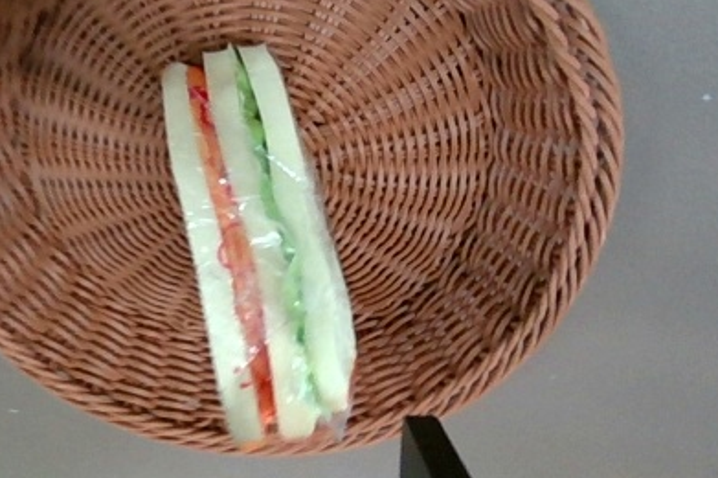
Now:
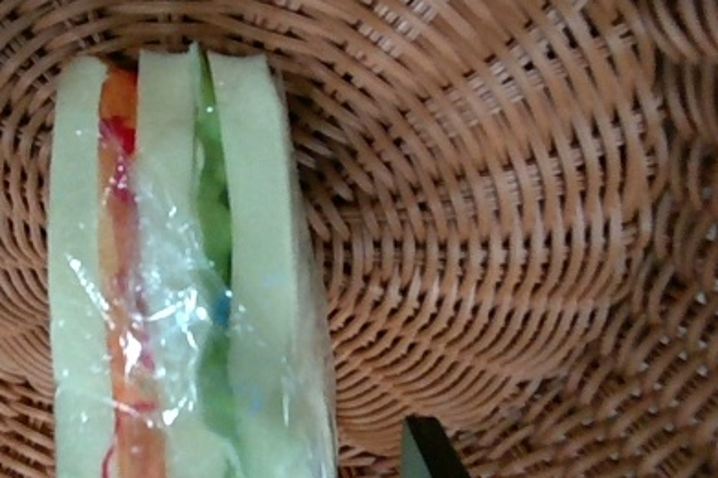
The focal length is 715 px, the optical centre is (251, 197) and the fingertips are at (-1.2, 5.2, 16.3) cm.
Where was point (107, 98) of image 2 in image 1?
[190, 78]
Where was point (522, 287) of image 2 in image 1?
[430, 160]
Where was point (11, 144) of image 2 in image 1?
[130, 130]
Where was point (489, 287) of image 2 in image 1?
[411, 163]
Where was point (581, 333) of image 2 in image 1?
[474, 189]
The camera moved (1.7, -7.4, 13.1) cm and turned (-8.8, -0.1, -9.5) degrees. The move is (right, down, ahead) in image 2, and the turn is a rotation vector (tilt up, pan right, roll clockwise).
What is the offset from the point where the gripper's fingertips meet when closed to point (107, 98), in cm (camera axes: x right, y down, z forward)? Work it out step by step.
In image 1: (190, 78)
Lens distortion: small
With the camera's turn undone = (190, 78) rotated by (8.8, 0.1, 9.5) degrees = (219, -47)
Shift in y = -47 - 98 = -145 px
Pixels from centre = -47 - 197 = -244 px
Depth = (focal length * move down - pixels from centre * move ahead) / shift = (715 * (-7.4) - (-244) * 13.1) / (-145) = (-5291 - (-3196.4)) / (-145) = -2094.6 / (-145) = 14.4 cm
Right of the camera = (x - centre x) * depth / focal length = (107 - 251) * 14.4 / 715 = -2.9 cm
Down from the camera = (y - centre y) * depth / focal length = (98 - 197) * 14.4 / 715 = -2.0 cm
Offset = (right, down, depth) - fingertips = (-2.9, -2.0, 14.4) - (-1.2, 5.2, 16.3) = (-1.7, -7.2, -1.9) cm
Is that point where the fingertips would close? no
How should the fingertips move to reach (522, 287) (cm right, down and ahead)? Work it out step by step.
In image 1: (430, 160)
Lens distortion: small
With the camera's turn undone = (430, 160) rotated by (8.8, 0.1, 9.5) degrees = (447, 80)
Shift in y = 80 - 287 = -207 px
Pixels from centre = 80 - 197 = -117 px
Depth = (focal length * move down - pixels from centre * move ahead) / shift = (715 * (-7.4) - (-117) * 13.1) / (-207) = (-5291 - (-1532.7)) / (-207) = -3758.3 / (-207) = 18.2 cm
Right of the camera = (x - centre x) * depth / focal length = (522 - 251) * 18.2 / 715 = 6.9 cm
Down from the camera = (y - centre y) * depth / focal length = (287 - 197) * 18.2 / 715 = 2.3 cm
Offset = (right, down, depth) - fingertips = (6.9, 2.3, 18.2) - (-1.2, 5.2, 16.3) = (8.1, -2.9, 1.9) cm
Is that point where the fingertips would close? no
